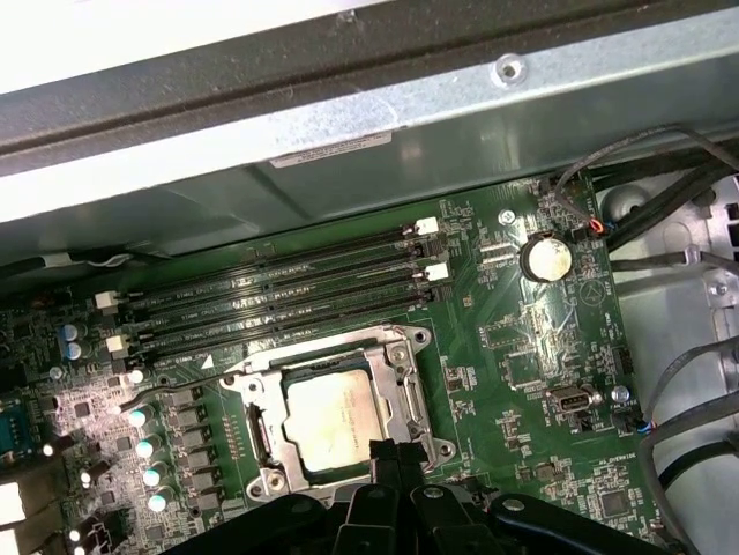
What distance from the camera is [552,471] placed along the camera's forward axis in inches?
8.60

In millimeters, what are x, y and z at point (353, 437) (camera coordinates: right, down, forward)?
(-7, 71, 211)

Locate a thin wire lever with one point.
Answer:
[174, 387]

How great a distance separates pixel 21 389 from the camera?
22.0cm

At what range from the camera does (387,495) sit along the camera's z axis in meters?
0.108

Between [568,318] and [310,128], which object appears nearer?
[310,128]

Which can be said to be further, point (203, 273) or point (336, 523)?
point (203, 273)

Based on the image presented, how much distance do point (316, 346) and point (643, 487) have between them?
0.563 ft

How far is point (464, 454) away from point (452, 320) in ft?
0.213

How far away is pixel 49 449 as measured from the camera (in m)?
0.209

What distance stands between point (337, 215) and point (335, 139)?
13.8 centimetres

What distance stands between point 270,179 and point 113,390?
0.157m

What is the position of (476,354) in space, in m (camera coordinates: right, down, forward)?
(0.051, 0.034, 0.218)

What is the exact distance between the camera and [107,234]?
162mm

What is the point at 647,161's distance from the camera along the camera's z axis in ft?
0.750

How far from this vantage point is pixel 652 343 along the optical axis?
23.0 centimetres

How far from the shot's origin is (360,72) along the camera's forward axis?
0.068m

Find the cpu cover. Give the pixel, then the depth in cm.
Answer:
(404, 387), 21.2 cm

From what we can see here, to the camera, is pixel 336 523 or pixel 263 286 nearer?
pixel 336 523
